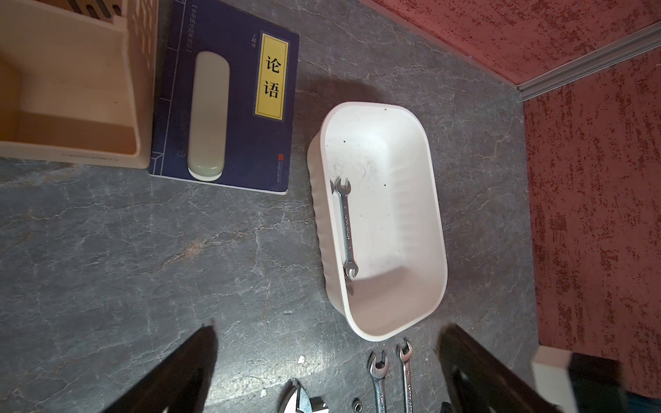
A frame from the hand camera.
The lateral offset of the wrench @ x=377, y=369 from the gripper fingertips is 3 inches to the right.
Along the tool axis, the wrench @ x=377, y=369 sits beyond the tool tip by 5 inches.
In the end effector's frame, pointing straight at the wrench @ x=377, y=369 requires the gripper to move down.
